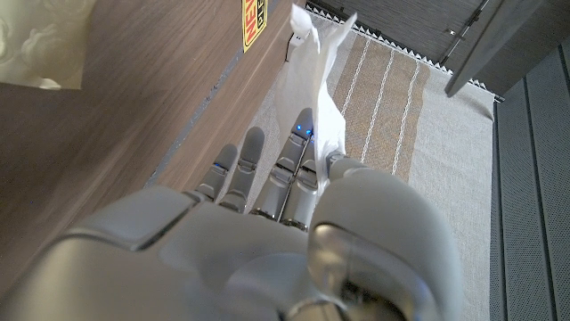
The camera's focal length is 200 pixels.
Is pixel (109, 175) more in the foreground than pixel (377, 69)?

yes

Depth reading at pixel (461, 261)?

around 57.6 cm

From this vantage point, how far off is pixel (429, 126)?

around 72.2 cm

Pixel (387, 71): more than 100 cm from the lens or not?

no

